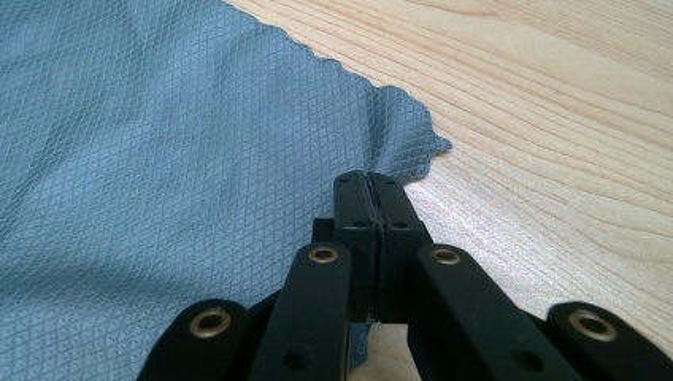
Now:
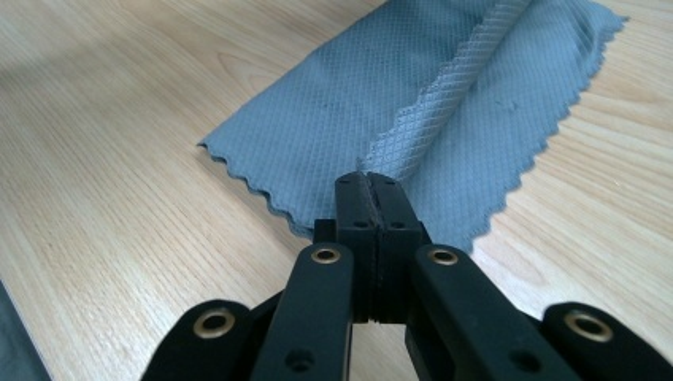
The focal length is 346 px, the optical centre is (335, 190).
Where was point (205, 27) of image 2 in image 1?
out of view
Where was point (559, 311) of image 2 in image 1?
on the gripper
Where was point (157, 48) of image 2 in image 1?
out of view
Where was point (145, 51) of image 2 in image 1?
out of view
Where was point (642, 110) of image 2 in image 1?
hidden
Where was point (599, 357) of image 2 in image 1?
on the gripper
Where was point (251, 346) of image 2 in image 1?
on the gripper
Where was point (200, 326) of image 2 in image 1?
on the gripper
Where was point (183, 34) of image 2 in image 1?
out of view
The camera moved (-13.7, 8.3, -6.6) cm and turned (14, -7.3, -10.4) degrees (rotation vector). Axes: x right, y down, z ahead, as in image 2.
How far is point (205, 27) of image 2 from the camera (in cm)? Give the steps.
Same point in image 1: out of view, so can't triangulate
Depth by eye ≈ 22.3 cm
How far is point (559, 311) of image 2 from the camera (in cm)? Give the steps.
Same point in image 1: it moves with the camera, so can't triangulate
Depth by eye ≈ 5.9 cm
